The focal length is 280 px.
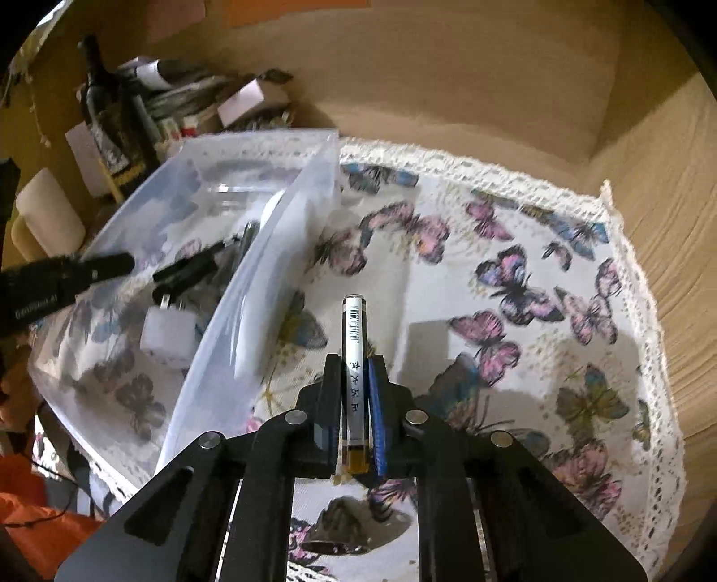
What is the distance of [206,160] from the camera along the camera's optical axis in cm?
22.3

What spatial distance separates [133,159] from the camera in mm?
239

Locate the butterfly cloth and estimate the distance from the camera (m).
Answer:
[516,291], 0.186 m

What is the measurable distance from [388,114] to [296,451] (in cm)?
37.0

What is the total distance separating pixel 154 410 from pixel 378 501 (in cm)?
15.3

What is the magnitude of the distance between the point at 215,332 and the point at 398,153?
0.262m

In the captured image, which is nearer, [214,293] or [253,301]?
[253,301]

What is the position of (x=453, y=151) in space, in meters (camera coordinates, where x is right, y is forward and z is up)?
(0.135, 0.314, 0.194)

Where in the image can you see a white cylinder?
(49, 215)

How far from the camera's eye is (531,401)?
138 millimetres

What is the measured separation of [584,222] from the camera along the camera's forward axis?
218mm

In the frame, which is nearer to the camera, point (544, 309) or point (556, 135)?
point (544, 309)

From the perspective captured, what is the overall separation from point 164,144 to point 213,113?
8.2 cm

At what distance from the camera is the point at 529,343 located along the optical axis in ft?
0.530

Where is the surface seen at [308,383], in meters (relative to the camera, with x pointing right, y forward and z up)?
(-0.025, 0.155, -0.051)

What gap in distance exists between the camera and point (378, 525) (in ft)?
0.348

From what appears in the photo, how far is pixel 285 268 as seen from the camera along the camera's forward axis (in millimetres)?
179

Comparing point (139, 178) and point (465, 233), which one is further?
point (139, 178)

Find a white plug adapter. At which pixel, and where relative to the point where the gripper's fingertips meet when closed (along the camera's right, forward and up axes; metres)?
(168, 334), offset (-0.111, 0.010, 0.014)

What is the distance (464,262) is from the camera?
0.671 ft
